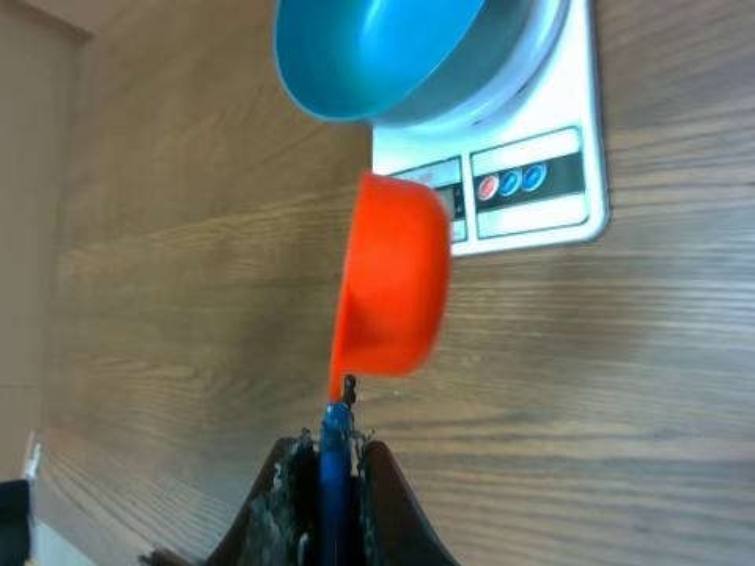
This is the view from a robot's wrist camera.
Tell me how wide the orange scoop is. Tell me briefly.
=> 2.9 centimeters, roughly.
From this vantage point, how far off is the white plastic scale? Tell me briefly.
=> Its depth is about 30.6 centimeters.
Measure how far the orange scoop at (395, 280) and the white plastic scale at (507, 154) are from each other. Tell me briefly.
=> 20.4 centimeters
